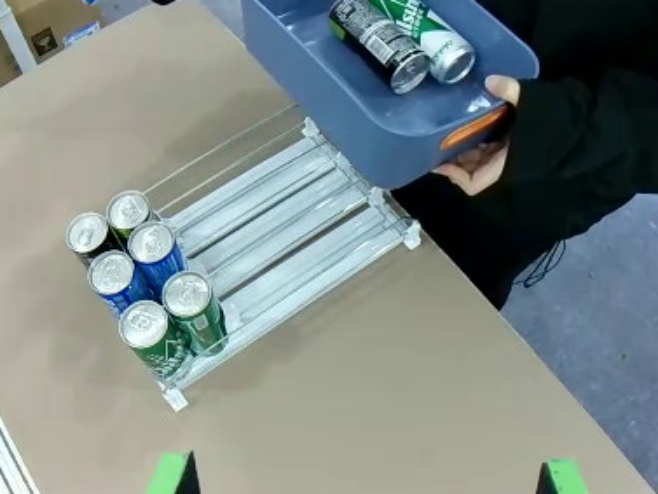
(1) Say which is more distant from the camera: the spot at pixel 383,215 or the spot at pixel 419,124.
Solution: spot at pixel 383,215
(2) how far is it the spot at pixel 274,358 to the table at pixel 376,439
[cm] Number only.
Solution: 15.4
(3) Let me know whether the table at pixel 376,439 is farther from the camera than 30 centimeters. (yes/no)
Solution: yes
